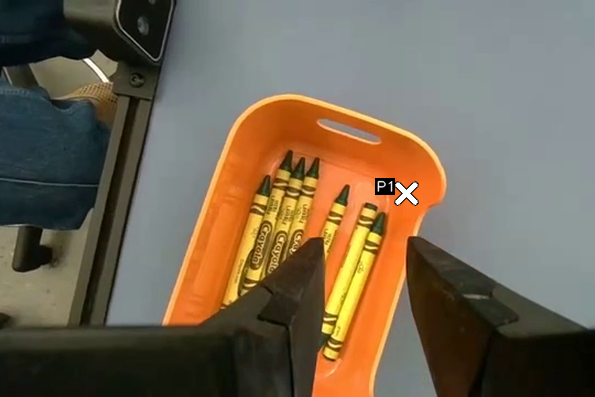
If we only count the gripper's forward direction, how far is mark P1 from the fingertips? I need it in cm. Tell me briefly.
9.9 cm ahead.
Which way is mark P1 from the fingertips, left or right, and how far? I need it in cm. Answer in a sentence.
It's 3.1 cm to the right.
